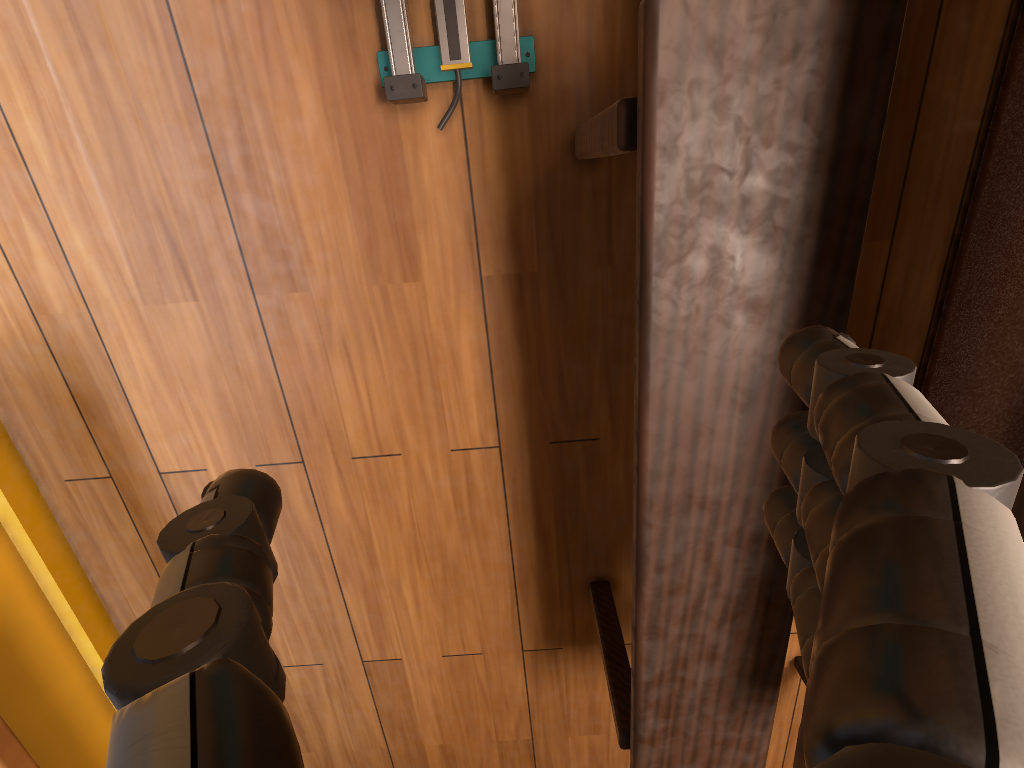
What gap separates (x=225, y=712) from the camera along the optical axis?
6.7 centimetres

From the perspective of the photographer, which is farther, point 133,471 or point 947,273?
point 133,471

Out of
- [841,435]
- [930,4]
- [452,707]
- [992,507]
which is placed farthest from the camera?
[452,707]

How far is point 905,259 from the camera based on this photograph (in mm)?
1105

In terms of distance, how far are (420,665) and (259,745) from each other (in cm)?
179.2

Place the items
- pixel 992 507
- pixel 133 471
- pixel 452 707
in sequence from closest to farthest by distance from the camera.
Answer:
pixel 992 507, pixel 133 471, pixel 452 707

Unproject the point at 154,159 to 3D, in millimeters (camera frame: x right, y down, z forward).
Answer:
(-735, -461, 1018)

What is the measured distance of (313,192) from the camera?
3.427 feet

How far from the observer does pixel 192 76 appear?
961mm

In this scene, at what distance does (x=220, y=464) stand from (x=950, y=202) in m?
1.83

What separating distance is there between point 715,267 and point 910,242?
31.24 inches

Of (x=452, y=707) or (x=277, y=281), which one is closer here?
(x=277, y=281)

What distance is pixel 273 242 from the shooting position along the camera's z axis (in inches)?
42.69

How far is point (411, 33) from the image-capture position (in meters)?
0.93

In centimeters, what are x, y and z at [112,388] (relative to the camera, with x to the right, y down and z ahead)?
(-98.4, 1.1, 121.9)

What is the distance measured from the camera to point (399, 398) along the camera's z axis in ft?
4.05

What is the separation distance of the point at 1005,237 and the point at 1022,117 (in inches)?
9.24

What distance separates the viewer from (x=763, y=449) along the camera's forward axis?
0.73 meters

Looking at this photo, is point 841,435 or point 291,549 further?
point 291,549

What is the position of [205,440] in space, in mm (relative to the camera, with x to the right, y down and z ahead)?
(-791, 146, 1278)

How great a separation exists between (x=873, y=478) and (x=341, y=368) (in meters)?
1.23

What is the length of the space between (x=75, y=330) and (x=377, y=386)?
706 mm

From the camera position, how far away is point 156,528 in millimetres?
1388
